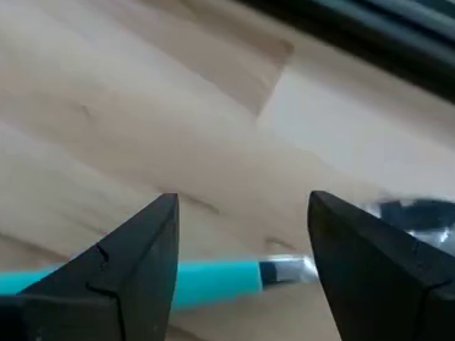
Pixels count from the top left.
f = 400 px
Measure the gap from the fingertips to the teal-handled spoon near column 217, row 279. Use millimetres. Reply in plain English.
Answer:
The straight-line distance between the gripper tips and the teal-handled spoon near column 217, row 279 is 26 millimetres.
